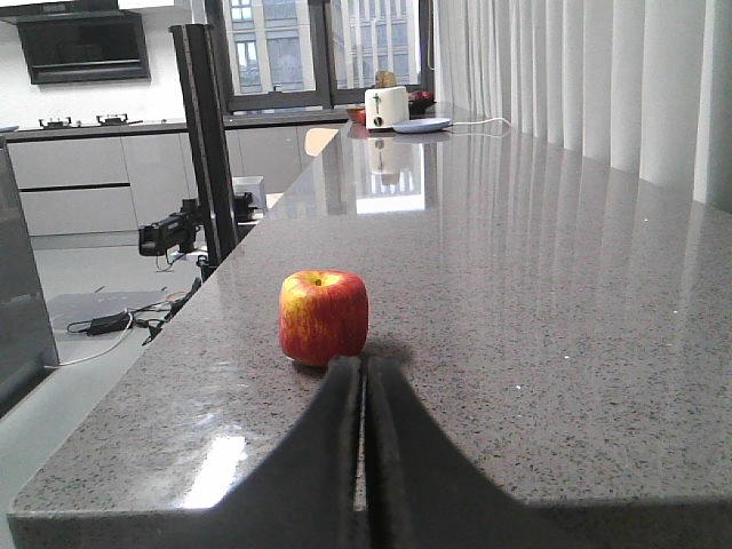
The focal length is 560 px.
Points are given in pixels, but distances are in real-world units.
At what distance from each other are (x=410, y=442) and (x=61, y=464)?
1.054 feet

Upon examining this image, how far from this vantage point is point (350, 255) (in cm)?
69.2

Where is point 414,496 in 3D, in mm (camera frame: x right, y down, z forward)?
(6, 30, 71)

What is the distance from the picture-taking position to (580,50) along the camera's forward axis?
1.321 m

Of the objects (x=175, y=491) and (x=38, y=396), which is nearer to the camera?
(x=175, y=491)

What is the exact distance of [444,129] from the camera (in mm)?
2168

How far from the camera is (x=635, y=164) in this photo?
1088mm

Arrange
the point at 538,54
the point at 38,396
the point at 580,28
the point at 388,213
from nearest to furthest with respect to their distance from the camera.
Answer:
the point at 388,213
the point at 580,28
the point at 538,54
the point at 38,396

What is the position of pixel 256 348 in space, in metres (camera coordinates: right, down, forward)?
(-0.088, 0.076, 0.459)

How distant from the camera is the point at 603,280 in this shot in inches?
21.74

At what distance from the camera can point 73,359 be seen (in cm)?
244.8

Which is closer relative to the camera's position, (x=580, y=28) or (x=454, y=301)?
(x=454, y=301)

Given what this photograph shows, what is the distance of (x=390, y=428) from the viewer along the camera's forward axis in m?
0.088

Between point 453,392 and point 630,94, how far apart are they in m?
0.900

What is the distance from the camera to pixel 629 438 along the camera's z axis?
1.040 feet

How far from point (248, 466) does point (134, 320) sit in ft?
8.908

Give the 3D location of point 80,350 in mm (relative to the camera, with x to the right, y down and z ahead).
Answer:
(-1268, 427, 2536)

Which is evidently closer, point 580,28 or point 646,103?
point 646,103

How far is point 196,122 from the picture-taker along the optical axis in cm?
206.3

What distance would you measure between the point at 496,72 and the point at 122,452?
6.924ft

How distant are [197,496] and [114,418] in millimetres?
113

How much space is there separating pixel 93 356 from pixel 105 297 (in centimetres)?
80.8

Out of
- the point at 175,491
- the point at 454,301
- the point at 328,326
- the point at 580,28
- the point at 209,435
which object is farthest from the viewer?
the point at 580,28
